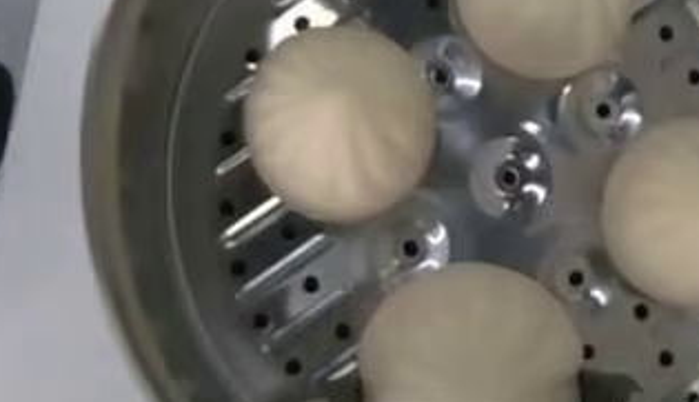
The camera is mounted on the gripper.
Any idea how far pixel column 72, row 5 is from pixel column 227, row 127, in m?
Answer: roughly 0.221m
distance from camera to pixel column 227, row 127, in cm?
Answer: roughly 31.4cm
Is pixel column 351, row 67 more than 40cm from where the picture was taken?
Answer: no
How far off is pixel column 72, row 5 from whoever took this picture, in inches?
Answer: roughly 18.8in
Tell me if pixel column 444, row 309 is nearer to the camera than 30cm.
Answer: yes
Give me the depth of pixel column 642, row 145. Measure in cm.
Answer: roughly 28.6cm
